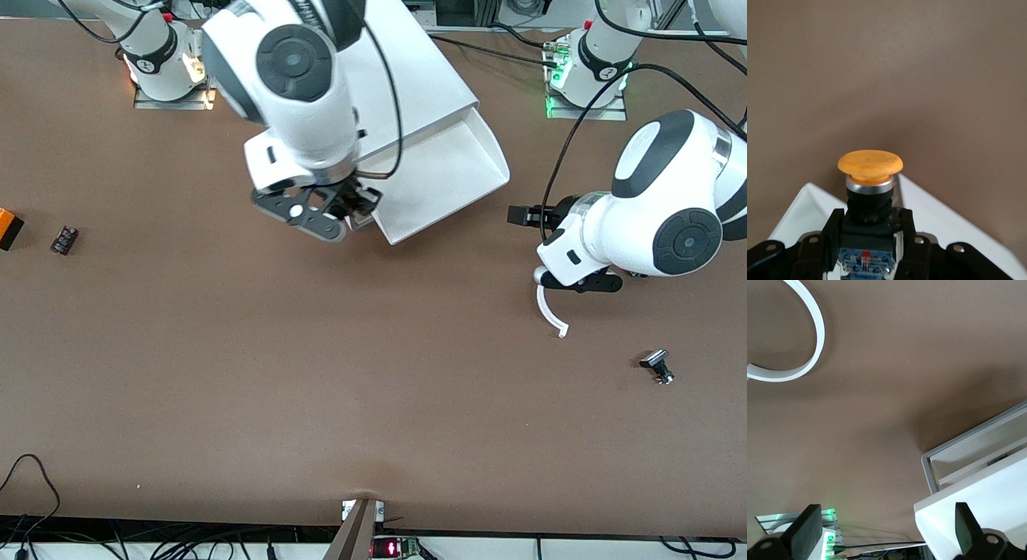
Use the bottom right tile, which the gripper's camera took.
A straight line from the spot at (x=765, y=506) to the drawer near (x=995, y=442) would be 56.9 centimeters long.
From the lens, the drawer near (x=995, y=442) is about 46.9 centimeters away.
From the lens, the spot at (x=765, y=506) is about 57.7 centimeters away.
Of the spot at (x=959, y=356) and the spot at (x=898, y=442), the one sitting further away is the spot at (x=898, y=442).
In this photo, of the spot at (x=987, y=442) and the spot at (x=888, y=311), the one closer to the camera is the spot at (x=888, y=311).
